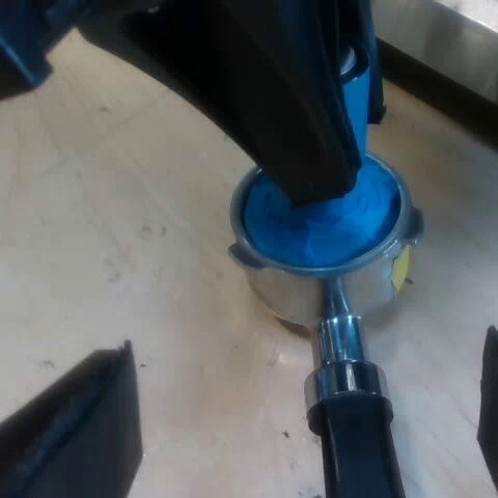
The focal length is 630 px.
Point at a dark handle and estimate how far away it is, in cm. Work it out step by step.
Pixel: (353, 422)
Opposite edges: (322, 453), (392, 443)
Span in pixels = sqrt((392 - 322)**2 + (453 - 443)**2) = 71 px
True span ~ 2.0 cm
Distance from the camera = focal length * true span / span in pixels = 630 * 2.0 / 71 = 17.7 cm
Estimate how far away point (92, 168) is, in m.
0.273
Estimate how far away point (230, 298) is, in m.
0.235
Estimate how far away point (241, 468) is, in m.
0.199
